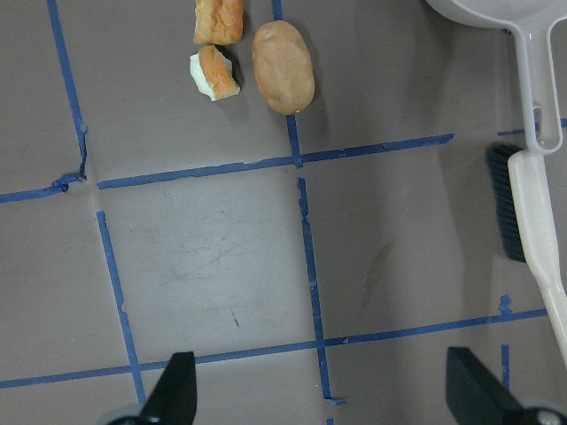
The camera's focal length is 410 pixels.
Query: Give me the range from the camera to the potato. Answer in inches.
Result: 15.7 inches
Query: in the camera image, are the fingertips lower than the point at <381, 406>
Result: no
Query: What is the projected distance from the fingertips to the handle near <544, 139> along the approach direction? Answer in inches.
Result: 9.9 inches
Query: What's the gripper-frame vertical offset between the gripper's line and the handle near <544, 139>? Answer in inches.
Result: 4.0 inches up
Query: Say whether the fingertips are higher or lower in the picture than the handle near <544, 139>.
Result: lower
